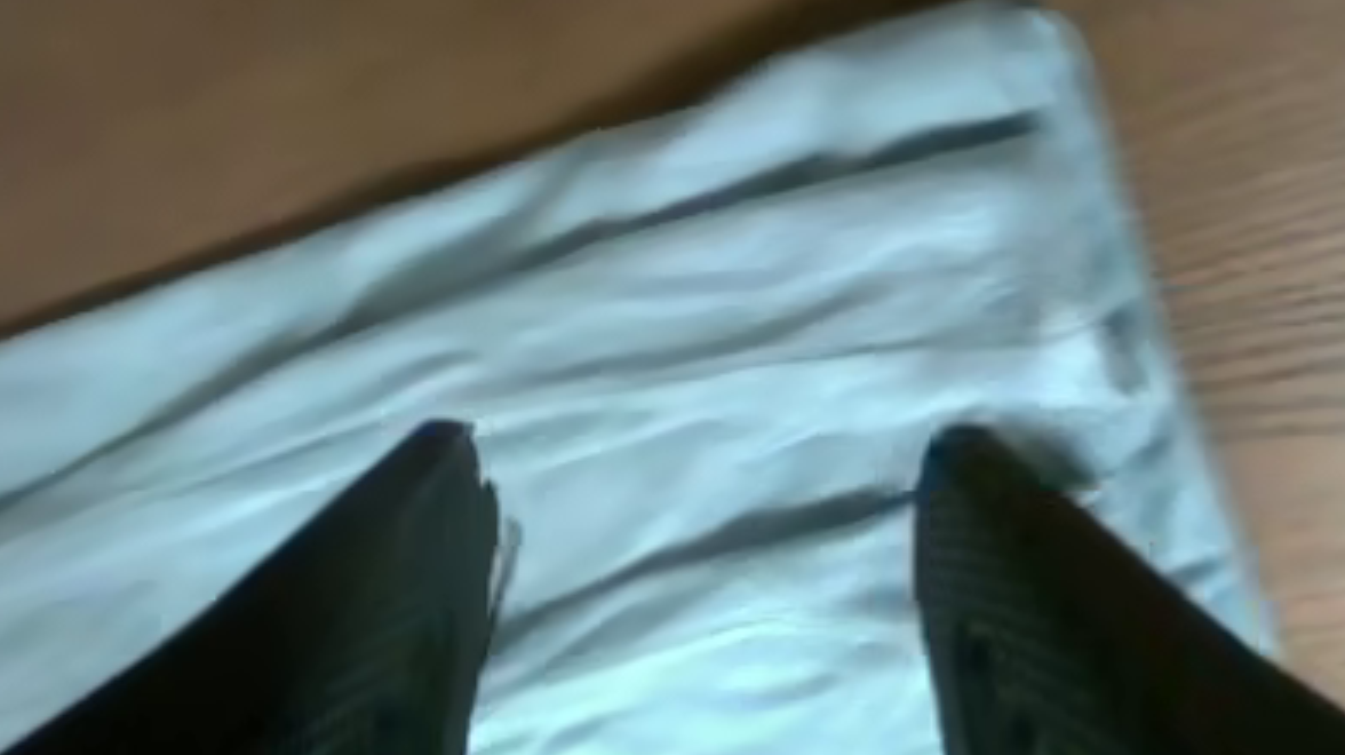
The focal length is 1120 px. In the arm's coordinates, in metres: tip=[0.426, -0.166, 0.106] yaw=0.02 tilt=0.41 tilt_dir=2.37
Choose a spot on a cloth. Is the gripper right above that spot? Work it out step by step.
Cloth: at (814, 269)
Going straight down, the gripper lands at: (883, 340)
Offset right in the picture ~ -0.013 m
Offset up in the picture ~ 0.012 m
Picture right, in the arm's axes = (cos(yaw), sin(yaw)) = (cos(0.02), sin(0.02)) = (1.000, 0.020)
Picture up, in the arm's axes = (-sin(yaw), cos(yaw)) = (-0.020, 1.000)
Move = offset right * picture right + offset up * picture up = -0.013 * (1.000, 0.020) + 0.012 * (-0.020, 1.000) = (-0.013, 0.012) m
Goal = tip + move = (0.426, -0.166) + (-0.013, 0.012) = (0.413, -0.154) m
Distance to move = sqrt((-0.013)**2 + 0.012**2) = 0.018 m
Lined up (within 0.02 m)? 0.018 < 0.02, so yes
